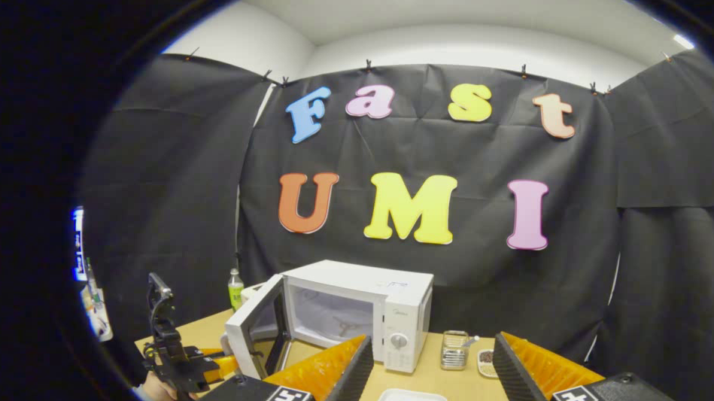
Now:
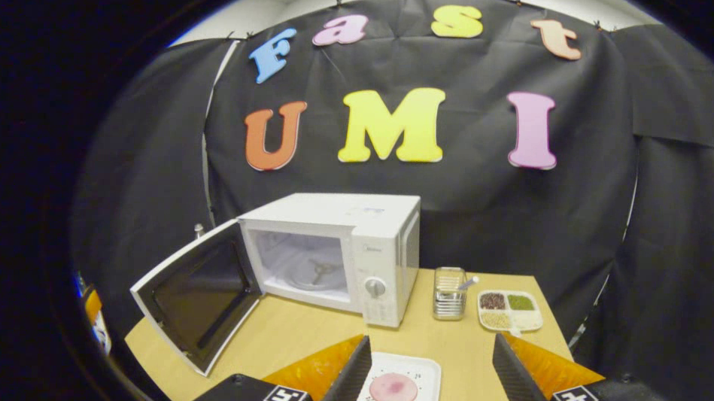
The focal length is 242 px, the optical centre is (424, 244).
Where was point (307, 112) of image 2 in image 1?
[338, 185]
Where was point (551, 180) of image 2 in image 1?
[544, 258]
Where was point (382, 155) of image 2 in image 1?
[402, 235]
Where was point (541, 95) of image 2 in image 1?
[537, 182]
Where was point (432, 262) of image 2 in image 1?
[440, 327]
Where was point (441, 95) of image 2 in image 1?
[453, 182]
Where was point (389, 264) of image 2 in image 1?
[412, 325]
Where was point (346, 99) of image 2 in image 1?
[373, 179]
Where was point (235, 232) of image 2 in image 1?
[279, 286]
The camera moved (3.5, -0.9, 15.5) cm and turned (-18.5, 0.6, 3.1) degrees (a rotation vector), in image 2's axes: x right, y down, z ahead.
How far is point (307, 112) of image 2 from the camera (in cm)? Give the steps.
Same point in image 1: (338, 185)
Lens distortion: too large to triangulate
Depth by eye ~ 71.2 cm
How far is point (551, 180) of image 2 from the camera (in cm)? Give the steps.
Same point in image 1: (544, 258)
Lens distortion: too large to triangulate
Depth by eye ~ 71.6 cm
